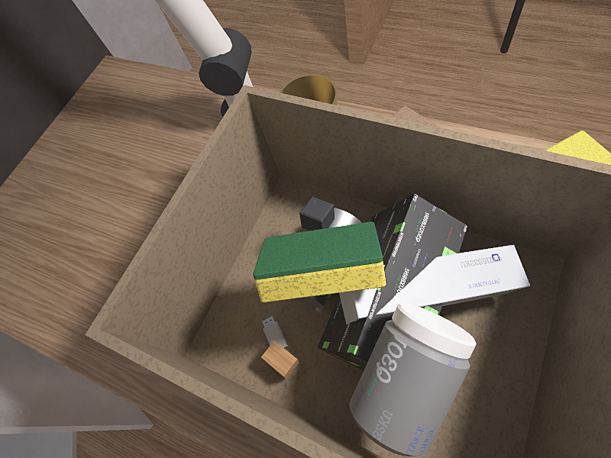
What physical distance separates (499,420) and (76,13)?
35.67 inches

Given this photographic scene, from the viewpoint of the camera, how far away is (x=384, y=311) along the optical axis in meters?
0.363

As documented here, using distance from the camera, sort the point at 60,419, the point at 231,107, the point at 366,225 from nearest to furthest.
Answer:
the point at 366,225 → the point at 231,107 → the point at 60,419

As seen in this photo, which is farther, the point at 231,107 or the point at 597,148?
the point at 597,148

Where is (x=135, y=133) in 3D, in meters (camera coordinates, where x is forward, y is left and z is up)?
(0.679, 0.294, 0.166)

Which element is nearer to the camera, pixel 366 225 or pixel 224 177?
pixel 366 225

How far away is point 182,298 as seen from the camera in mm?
443

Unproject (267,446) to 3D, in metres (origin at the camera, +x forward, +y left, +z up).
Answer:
(0.432, 0.042, -0.239)

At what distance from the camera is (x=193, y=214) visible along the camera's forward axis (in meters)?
0.414

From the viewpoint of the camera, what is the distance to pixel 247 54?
545 mm

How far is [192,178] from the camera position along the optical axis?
39.6cm

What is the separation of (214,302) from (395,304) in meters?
0.252

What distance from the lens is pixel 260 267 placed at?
344 mm

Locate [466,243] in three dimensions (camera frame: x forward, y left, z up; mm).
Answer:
(490, -201, -18)

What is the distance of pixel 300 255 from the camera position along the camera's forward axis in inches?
13.77

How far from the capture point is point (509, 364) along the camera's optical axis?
42.4 cm

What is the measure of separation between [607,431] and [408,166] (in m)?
0.279

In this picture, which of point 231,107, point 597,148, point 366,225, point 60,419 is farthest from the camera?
point 60,419

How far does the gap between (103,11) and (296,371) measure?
1.410m

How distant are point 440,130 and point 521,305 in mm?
230

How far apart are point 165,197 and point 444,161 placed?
1.361ft

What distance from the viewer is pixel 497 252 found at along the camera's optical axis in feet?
1.346

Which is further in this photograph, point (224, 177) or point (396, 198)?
point (396, 198)
